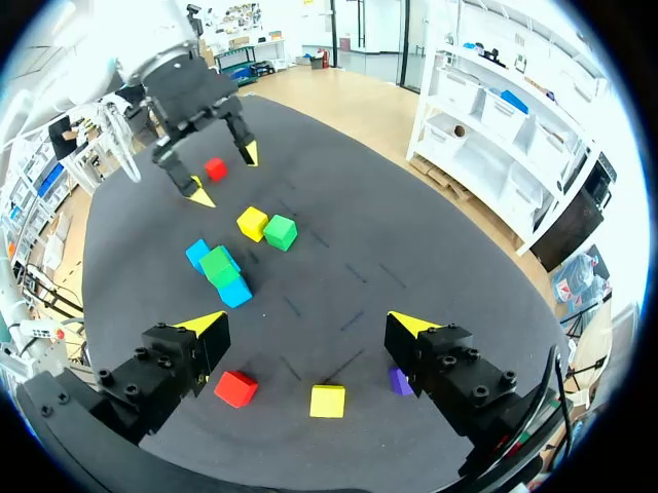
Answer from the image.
[request] What's the camera's distance to the spot at (326,419)?
[reply] roughly 0.17 m
[request] Is the spot at (366,83) nearer than 1.2 m to the camera or not? Write 1 for yes and 0 for no.
[reply] 0
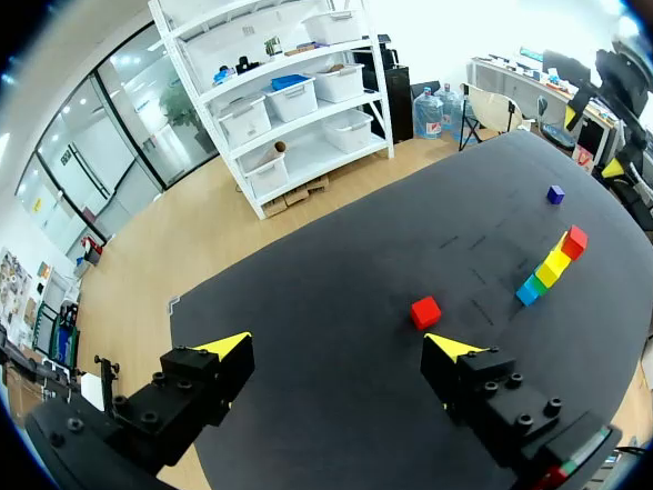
[request] What's the camera's distance to the spot at (500,176)?
[reply] roughly 0.41 m
[request] Is the spot at (380,79) nearer than 1.7 m to the camera or not? Write 1 for yes and 0 for no.
[reply] 1
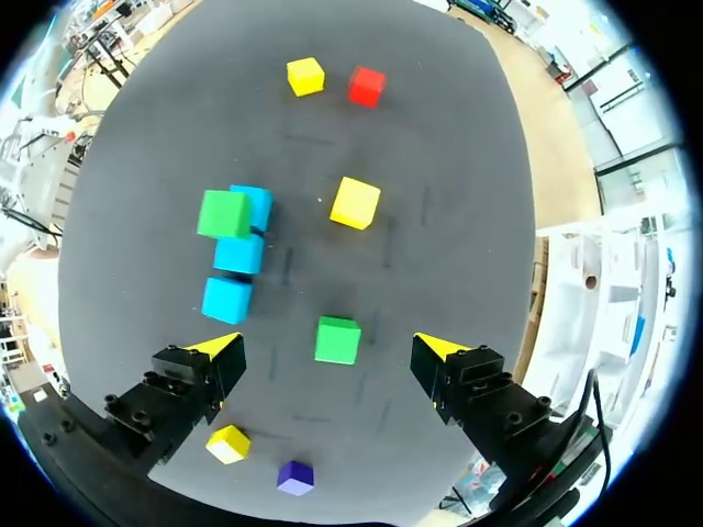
[request] What's the camera's distance to the spot at (445,254)?
[reply] roughly 0.21 m
[request] Is the spot at (308,154) nearer than 0.3 m to the camera or not? Write 1 for yes and 0 for no.
[reply] 1
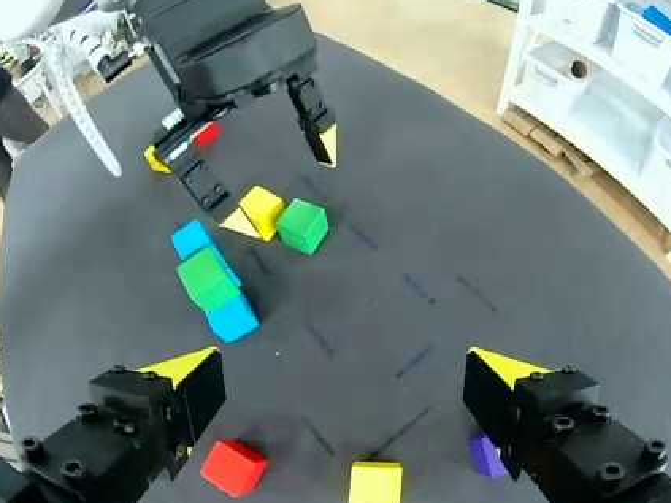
[request] What's the camera's distance to the spot at (581,324)?
[reply] roughly 0.22 m
[request] Is the spot at (502,364) nearer than 0.21 m to the camera or not? Write 1 for yes and 0 for no.
[reply] 1
